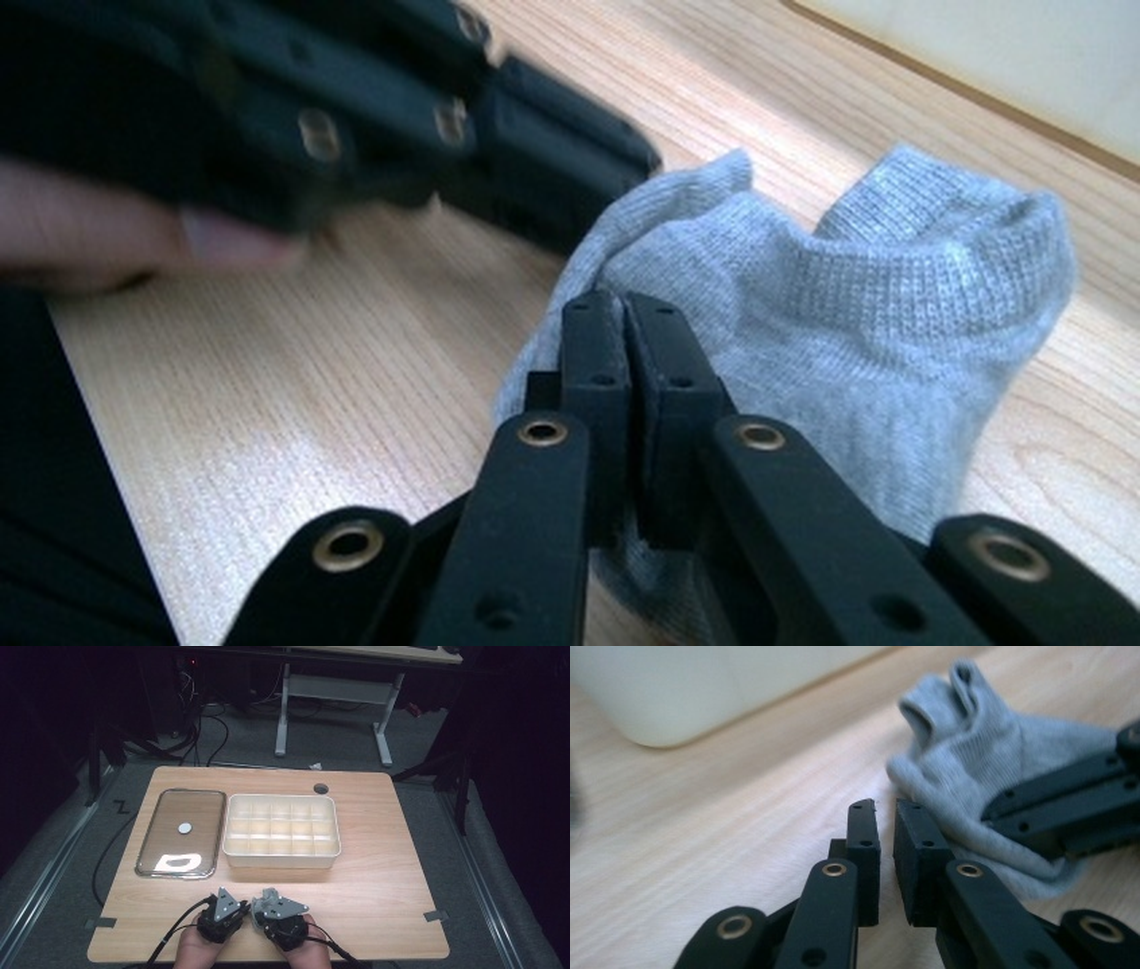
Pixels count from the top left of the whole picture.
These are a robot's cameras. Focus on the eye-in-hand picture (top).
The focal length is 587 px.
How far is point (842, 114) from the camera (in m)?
0.162
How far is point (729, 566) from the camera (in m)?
0.065
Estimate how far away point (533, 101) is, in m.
0.111
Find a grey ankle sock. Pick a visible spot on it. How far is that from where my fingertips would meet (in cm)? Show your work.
Where the fingertips would meet: at (615, 357), depth: about 11.2 cm
Grey ankle sock: at (865, 324), depth: about 8.1 cm
Forward = object depth - fingertip depth = 8.1 - 11.2 = -3.1 cm
Right of the fingertips: about 3.2 cm
Down from the fingertips: about -0.6 cm
Distance = sqrt(forward^2 + right^2 + down^2) = sqrt((-3.1)^2 + 3.2^2 + (-0.6)^2) = 4.5 cm
